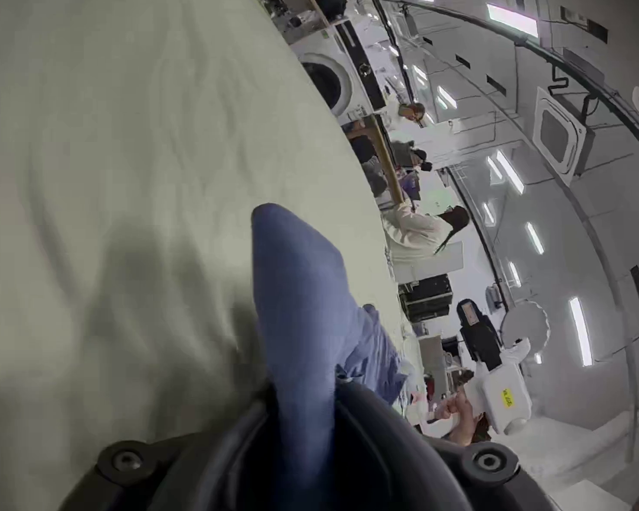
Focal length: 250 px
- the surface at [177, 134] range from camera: 141 millimeters
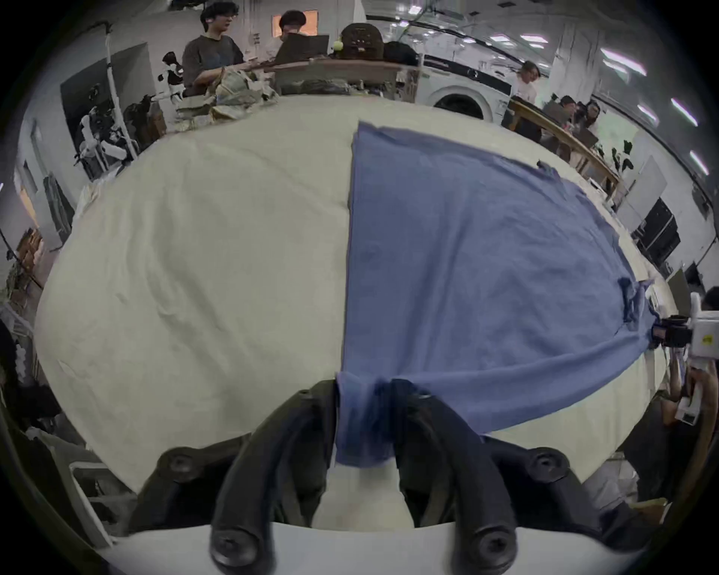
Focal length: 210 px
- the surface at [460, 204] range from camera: 222 millimeters
